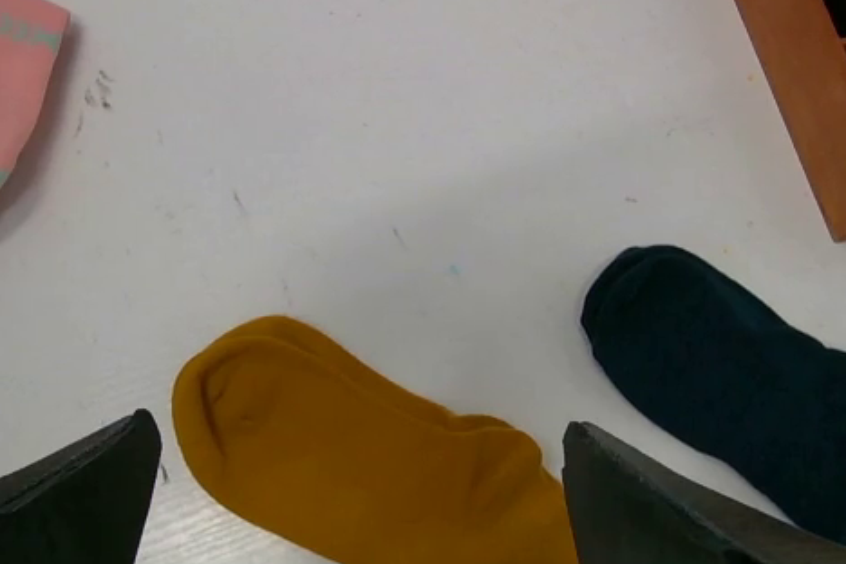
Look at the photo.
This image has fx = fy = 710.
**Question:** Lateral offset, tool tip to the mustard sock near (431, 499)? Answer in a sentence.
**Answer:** With respect to the gripper tips, the lateral displacement of the mustard sock near (431, 499) is 2.6 cm to the right.

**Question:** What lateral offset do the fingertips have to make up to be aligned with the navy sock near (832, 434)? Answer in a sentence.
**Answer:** The side-to-side move that centers the gripper on the navy sock near (832, 434) is 21.7 cm to the right.

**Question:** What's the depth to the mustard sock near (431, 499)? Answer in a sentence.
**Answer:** The mustard sock near (431, 499) has a depth from the camera of 33.2 cm.

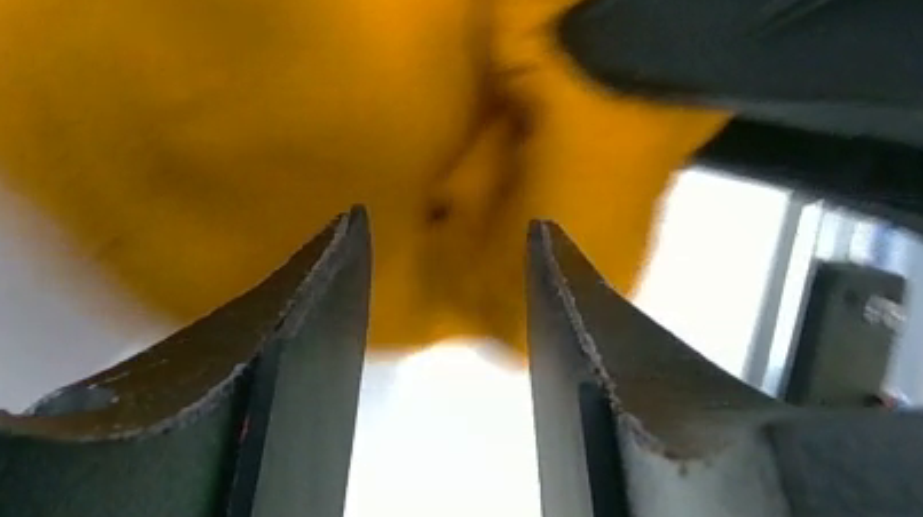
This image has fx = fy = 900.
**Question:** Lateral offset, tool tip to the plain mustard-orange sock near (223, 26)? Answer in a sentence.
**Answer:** With respect to the gripper tips, the lateral displacement of the plain mustard-orange sock is 3.4 cm to the left.

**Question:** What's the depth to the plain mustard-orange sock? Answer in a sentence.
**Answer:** The plain mustard-orange sock has a depth from the camera of 13.7 cm.

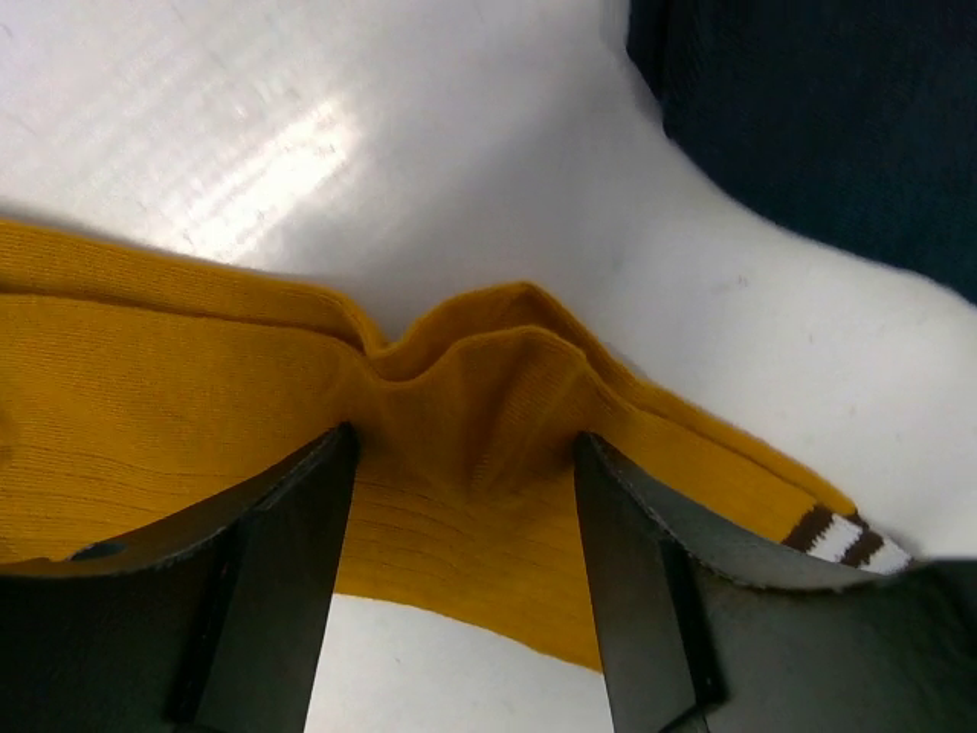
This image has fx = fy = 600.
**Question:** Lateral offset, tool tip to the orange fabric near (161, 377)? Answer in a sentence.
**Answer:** With respect to the gripper tips, the lateral displacement of the orange fabric is 7.8 cm to the left.

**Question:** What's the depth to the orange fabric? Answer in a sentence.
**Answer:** The orange fabric has a depth from the camera of 15.2 cm.

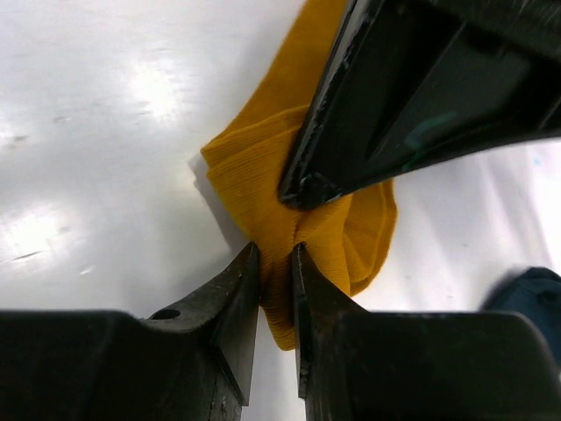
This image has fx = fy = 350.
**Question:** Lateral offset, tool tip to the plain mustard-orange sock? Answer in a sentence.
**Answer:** With respect to the gripper tips, the lateral displacement of the plain mustard-orange sock is 3.4 cm to the right.

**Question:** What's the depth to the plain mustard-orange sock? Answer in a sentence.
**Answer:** The plain mustard-orange sock has a depth from the camera of 16.4 cm.

